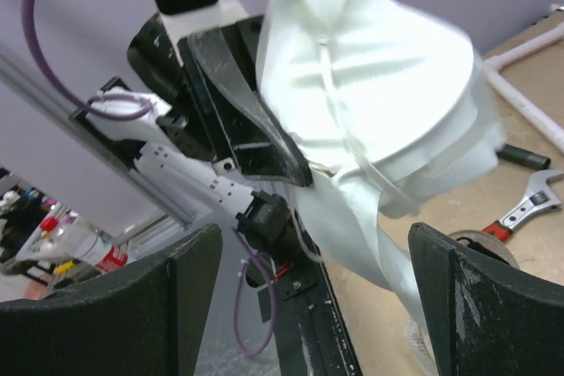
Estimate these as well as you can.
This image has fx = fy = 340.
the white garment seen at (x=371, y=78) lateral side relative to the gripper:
Right.
